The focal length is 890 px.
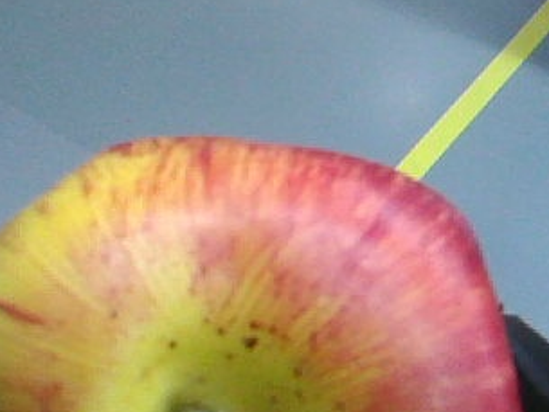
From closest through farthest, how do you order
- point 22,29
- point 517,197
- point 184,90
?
point 517,197 → point 184,90 → point 22,29

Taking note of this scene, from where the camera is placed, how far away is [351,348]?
96mm

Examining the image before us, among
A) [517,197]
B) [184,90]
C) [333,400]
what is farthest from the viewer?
[184,90]

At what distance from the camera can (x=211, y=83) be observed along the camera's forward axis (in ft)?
6.234

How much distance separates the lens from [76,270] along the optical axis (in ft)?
0.313

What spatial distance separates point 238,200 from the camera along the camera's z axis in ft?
0.327

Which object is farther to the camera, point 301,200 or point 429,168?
point 429,168

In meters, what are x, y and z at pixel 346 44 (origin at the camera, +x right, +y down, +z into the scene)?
(0.161, -0.364, 1.979)

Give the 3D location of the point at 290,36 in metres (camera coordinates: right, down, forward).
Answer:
(0.036, -0.385, 2.000)

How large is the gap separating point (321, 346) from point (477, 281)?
20 millimetres

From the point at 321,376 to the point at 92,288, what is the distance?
0.086 feet

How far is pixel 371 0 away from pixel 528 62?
0.393 metres

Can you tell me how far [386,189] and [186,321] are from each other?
28 millimetres

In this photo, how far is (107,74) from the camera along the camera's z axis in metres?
1.921

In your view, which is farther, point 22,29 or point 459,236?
point 22,29

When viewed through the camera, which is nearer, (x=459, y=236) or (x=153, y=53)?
(x=459, y=236)

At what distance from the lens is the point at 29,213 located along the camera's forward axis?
0.102 m

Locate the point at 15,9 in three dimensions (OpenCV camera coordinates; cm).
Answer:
(-61.9, -46.8, 207.7)

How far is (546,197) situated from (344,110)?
43.2 cm

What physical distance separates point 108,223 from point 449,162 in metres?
1.683

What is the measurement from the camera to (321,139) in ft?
5.776

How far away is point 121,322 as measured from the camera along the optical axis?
95mm

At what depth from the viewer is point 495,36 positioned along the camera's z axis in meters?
1.990
